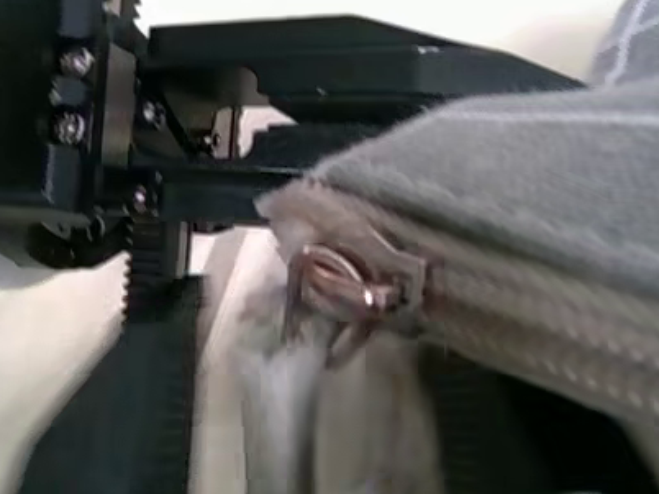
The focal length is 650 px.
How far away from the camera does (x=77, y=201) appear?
3.58 inches

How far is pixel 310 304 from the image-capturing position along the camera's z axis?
7.2cm

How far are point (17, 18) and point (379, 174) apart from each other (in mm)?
62

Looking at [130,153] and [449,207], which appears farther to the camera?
[130,153]

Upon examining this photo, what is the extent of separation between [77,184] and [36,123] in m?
0.011

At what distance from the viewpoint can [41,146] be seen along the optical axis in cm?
8.9

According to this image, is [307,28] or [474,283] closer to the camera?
[474,283]

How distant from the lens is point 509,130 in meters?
0.066

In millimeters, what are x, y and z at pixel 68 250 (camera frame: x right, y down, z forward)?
(-49, 1, 118)

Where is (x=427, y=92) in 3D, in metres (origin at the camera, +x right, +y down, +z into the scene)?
(0.013, -0.021, 0.090)

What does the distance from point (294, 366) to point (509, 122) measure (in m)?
0.037

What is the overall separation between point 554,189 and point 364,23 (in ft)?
0.148

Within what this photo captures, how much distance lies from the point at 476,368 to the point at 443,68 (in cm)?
4.4

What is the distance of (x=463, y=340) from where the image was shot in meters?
0.064

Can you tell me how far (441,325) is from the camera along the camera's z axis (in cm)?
6.4

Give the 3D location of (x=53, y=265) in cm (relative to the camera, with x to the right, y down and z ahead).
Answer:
(-5.2, 0.3, 11.8)

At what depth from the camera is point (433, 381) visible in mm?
66

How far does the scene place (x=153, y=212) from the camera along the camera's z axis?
96 millimetres

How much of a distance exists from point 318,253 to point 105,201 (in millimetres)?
42

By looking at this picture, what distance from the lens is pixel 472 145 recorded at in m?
0.065

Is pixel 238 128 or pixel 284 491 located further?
pixel 238 128
